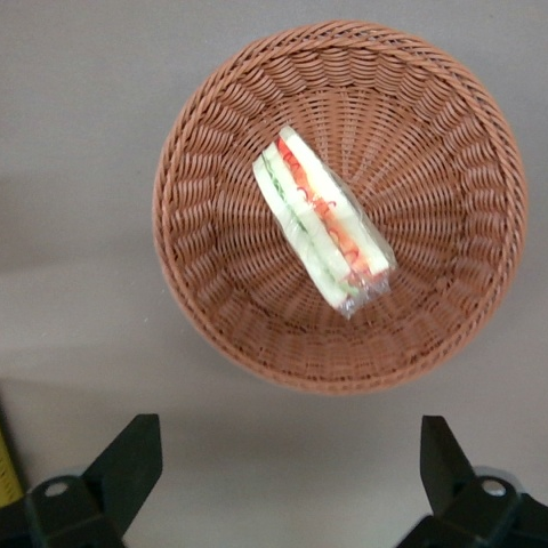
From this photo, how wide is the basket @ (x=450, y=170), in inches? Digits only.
11.2

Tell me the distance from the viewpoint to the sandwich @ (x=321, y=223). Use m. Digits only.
0.301

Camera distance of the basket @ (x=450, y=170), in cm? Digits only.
37.2

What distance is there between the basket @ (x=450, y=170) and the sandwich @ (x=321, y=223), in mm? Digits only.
139

